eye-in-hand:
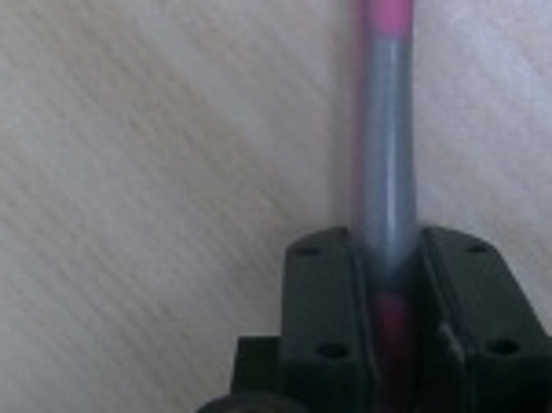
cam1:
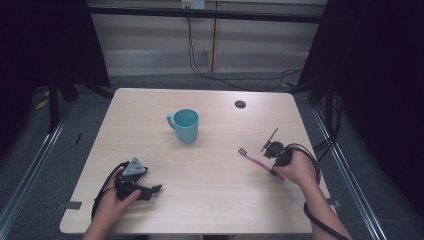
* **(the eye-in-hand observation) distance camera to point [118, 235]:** 109 mm.
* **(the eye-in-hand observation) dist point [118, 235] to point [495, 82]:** 55 mm.
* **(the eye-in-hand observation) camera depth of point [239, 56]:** 105 mm.
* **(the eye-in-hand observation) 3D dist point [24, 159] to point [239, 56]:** 32 mm.
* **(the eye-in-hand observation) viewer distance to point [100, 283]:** 111 mm.
